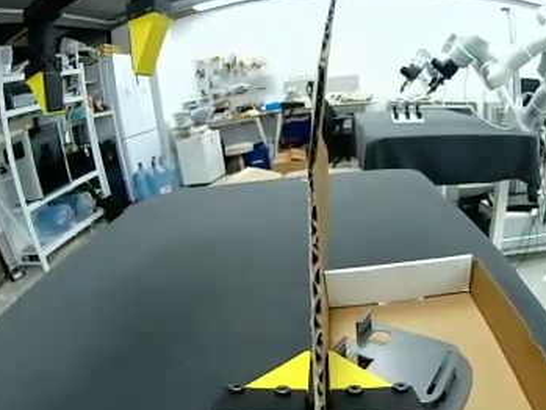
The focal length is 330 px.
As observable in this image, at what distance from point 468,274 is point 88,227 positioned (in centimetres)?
369.2

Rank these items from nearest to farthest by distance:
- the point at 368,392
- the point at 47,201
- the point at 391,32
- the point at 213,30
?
1. the point at 368,392
2. the point at 47,201
3. the point at 391,32
4. the point at 213,30

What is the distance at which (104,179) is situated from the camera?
11.366 feet

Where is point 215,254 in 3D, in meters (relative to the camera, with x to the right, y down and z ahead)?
(-0.078, 0.064, 0.435)

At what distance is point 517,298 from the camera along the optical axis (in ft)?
0.761

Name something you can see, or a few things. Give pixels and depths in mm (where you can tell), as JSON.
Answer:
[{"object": "tray", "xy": [529, 379], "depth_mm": 144}, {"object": "stand", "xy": [409, 365], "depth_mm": 175}, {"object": "lid", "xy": [323, 149]}]

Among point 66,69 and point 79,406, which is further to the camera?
point 66,69

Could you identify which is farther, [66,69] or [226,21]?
[226,21]

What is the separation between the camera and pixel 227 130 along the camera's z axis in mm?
4619

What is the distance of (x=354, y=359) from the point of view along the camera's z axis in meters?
0.191

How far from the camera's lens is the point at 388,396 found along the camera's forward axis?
73mm

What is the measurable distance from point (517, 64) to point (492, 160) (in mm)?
446

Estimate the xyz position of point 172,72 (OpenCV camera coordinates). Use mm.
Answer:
(-1585, -2047, 4680)

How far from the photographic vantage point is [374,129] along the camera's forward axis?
136.9 cm

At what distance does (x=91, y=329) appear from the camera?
0.306 metres

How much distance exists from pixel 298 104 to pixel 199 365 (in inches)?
171.29

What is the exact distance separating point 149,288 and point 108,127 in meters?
3.959

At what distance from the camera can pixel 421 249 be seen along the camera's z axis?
35.3 centimetres
